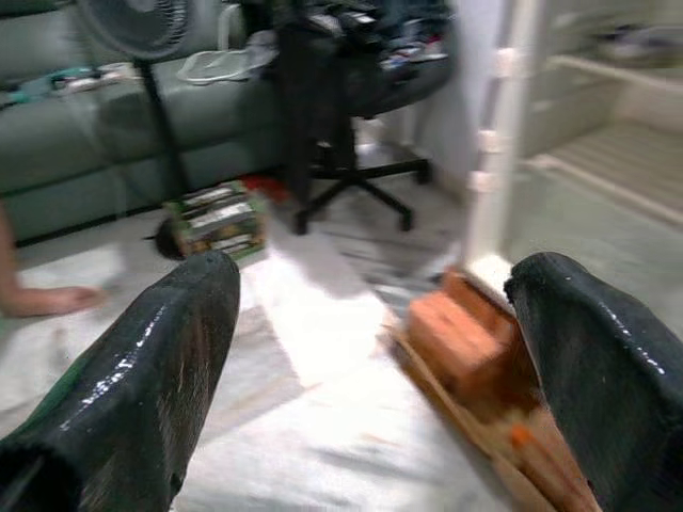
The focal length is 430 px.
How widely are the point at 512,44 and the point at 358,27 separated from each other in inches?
18.95

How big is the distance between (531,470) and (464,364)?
205mm

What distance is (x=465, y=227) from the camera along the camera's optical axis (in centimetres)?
83.2

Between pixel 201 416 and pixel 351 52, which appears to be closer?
pixel 201 416

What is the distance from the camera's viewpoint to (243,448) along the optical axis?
0.849m

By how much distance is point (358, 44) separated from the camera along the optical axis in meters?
0.999

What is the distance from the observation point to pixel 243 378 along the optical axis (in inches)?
38.22

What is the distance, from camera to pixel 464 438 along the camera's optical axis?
0.836 m

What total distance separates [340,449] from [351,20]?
925mm

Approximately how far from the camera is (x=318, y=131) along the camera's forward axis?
3.408ft

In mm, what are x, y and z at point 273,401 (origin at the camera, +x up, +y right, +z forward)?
(-325, -139, 922)

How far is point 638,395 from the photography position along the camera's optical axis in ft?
0.199

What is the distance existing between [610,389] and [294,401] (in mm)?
915

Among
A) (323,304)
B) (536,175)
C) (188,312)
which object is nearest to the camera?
(188,312)

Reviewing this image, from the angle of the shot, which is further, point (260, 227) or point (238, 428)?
point (260, 227)

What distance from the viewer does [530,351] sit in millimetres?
93

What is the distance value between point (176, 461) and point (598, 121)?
36.96 inches

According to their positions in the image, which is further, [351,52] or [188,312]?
[351,52]

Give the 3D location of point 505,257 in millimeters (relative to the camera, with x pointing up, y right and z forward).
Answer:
(-16, 337, 871)

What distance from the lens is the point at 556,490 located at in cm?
66.9

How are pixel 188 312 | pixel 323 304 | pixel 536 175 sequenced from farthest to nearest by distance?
pixel 323 304
pixel 536 175
pixel 188 312

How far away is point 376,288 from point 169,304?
1118 mm

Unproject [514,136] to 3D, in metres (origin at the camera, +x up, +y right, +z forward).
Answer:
(0.188, 0.291, 0.710)
